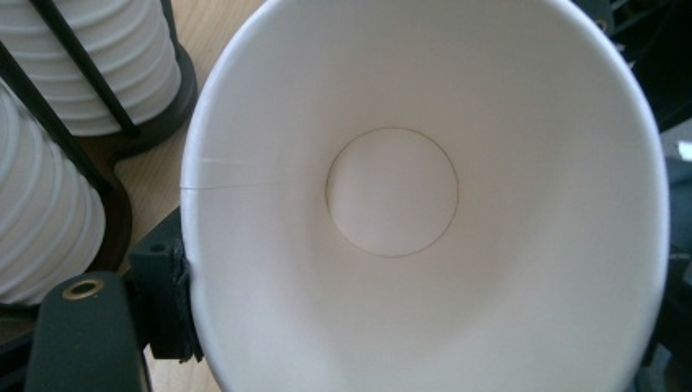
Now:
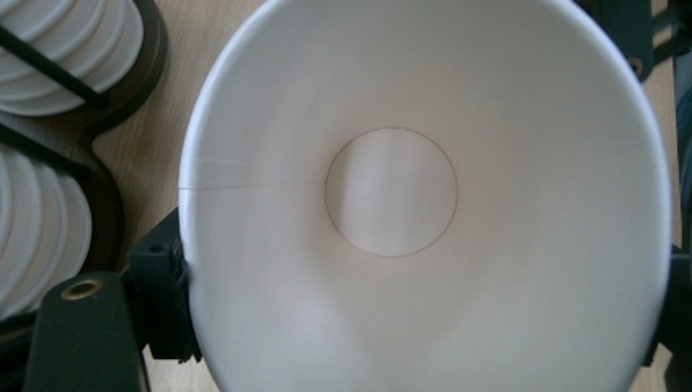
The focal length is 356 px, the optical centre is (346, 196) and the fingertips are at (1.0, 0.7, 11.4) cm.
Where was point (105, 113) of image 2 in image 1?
[135, 141]
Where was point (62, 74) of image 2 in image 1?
[116, 102]
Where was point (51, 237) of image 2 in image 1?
[74, 234]
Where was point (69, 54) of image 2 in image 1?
[124, 90]
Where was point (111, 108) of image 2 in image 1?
[140, 138]
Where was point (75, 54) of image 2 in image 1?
[129, 90]
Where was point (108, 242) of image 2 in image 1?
[116, 250]
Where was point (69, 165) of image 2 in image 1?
[98, 178]
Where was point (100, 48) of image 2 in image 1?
[149, 89]
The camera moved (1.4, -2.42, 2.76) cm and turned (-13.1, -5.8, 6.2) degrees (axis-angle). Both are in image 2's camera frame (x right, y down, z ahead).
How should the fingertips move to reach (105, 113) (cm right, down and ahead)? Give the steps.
Match in image 1: (135, 141)
Lens distortion: small
With the camera's turn undone = (135, 141) rotated by (13.1, 5.8, -6.2) degrees = (162, 81)
Shift in x = 162 - 105 = 57 px
Pixels from centre = 162 - 346 = -184 px
Depth = (focal length · move right - pixels from centre · move ahead) / shift = (356 · 1.4 - (-184) · 2.76) / 57 = (498.4 - (-507.84)) / 57 = 1006.24 / 57 = 17.7 cm
Right of the camera = (x - centre x) · depth / focal length = (105 - 346) · 17.7 / 356 = -12.0 cm
Down from the camera = (y - centre y) · depth / focal length = (113 - 196) · 17.7 / 356 = -4.1 cm
From the fingertips = (right, down, depth) - fingertips = (-12.0, -4.1, 17.7) - (1.0, 0.7, 11.4) = (-13.0, -4.8, 6.3) cm
Would the fingertips close on that exact spot? no
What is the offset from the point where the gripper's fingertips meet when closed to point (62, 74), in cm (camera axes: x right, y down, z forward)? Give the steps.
Match in image 1: (116, 102)
Lens distortion: small
With the camera's turn undone = (116, 102) rotated by (13.1, 5.8, -6.2) degrees = (135, 42)
Shift in x = 135 - 62 = 73 px
Pixels from centre = 135 - 346 = -211 px
Depth = (focal length · move right - pixels from centre · move ahead) / shift = (356 · 1.4 - (-211) · 2.76) / 73 = (498.4 - (-582.36)) / 73 = 1080.76 / 73 = 14.8 cm
Right of the camera = (x - centre x) · depth / focal length = (62 - 346) · 14.8 / 356 = -11.8 cm
Down from the camera = (y - centre y) · depth / focal length = (74 - 196) · 14.8 / 356 = -5.1 cm
From the fingertips = (right, down, depth) - fingertips = (-11.8, -5.1, 14.8) - (1.0, 0.7, 11.4) = (-12.8, -5.8, 3.4) cm
Would the fingertips close on that exact spot? no
